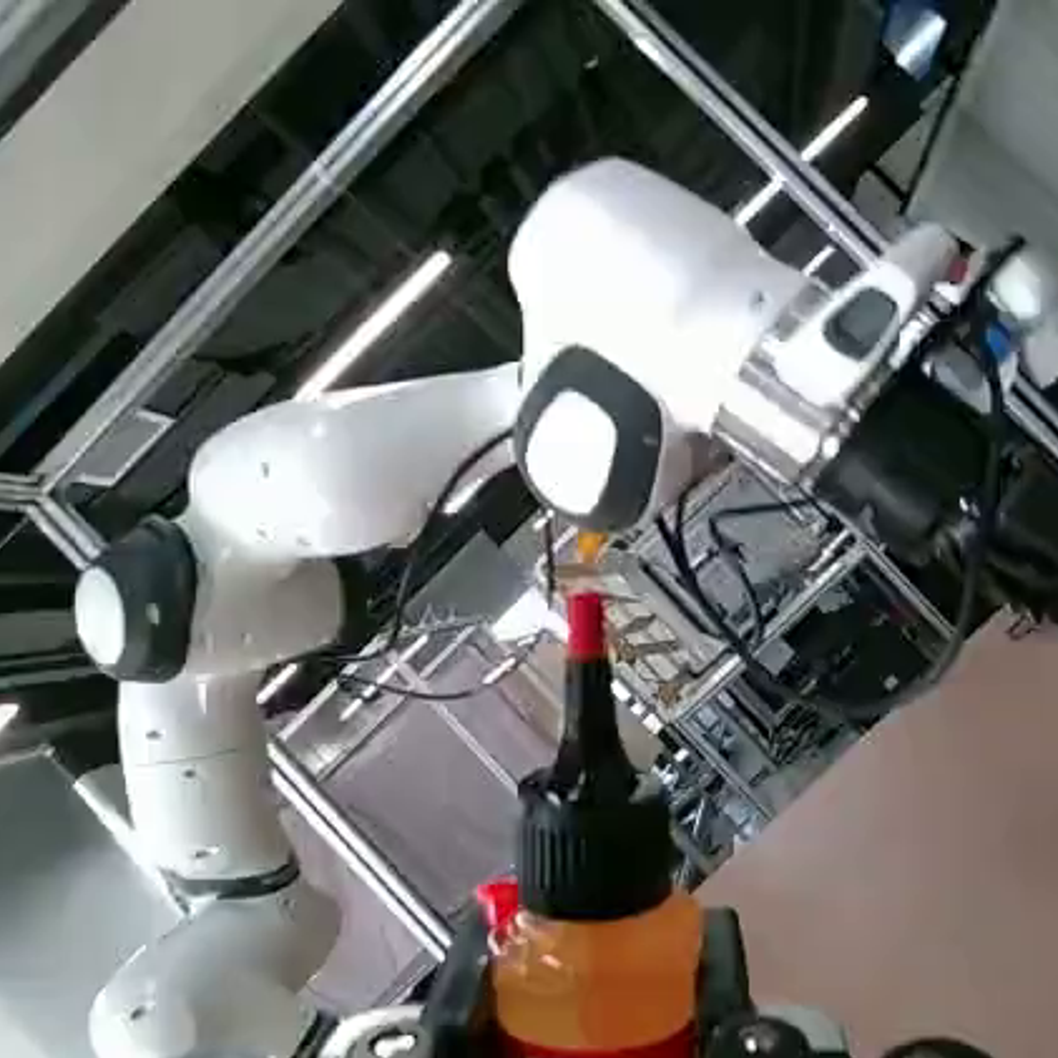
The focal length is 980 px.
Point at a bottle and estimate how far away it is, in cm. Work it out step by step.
Location: (594, 961)
Edges: (518, 899), (692, 899)
Size in pixels = 692 - 518 = 174 px
True size ≈ 2.4 cm
Depth = focal length · true size / size in pixels = 980 · 2.4 / 174 = 13.5 cm
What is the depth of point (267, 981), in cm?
75.5
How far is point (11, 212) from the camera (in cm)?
238.9
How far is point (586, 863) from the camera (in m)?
0.126
